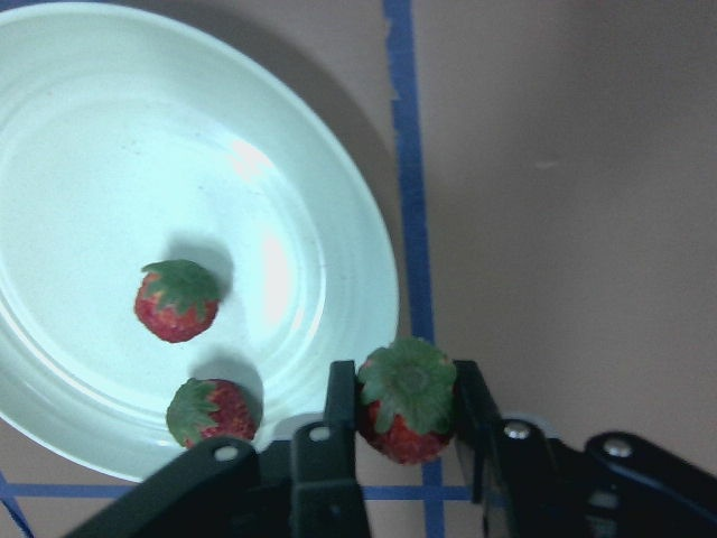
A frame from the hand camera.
Need to know the nearer one: the surface at [67, 324] or the surface at [419, 37].
the surface at [419, 37]

Does the surface at [518, 107] sit beyond the 10 cm mark from the camera?
yes

How far does the camera sit from the surface at [11, 437]?
26.7 cm

